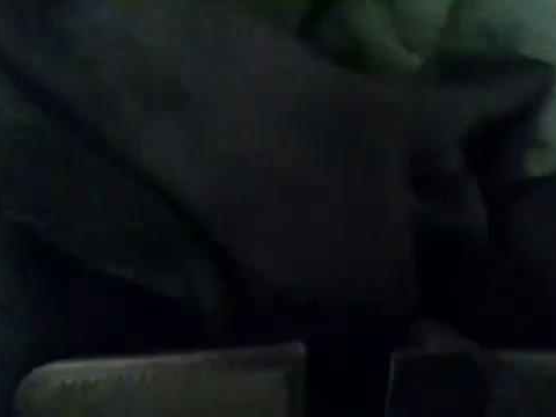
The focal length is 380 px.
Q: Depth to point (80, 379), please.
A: 36mm
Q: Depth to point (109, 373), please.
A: 36mm
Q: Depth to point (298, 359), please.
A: 37mm
